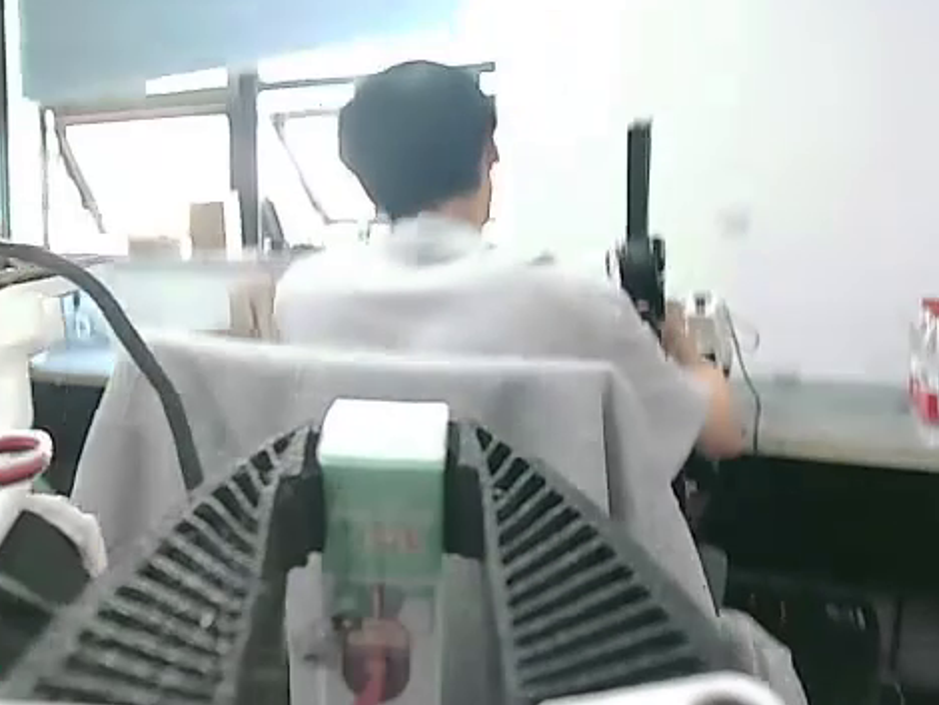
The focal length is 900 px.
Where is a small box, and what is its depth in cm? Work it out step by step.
Location: (380, 586)
Opposite edges: (324, 587), (438, 590)
Apparent size = sqrt((438 - 324)^2 + (590 - 587)^2) = 114 px
True size: about 1.6 cm
Depth = focal length * true size / apparent size = 900 * 1.6 / 114 = 12.6 cm
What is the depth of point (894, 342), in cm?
168.3
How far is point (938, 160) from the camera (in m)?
1.64
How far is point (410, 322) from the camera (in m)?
0.84
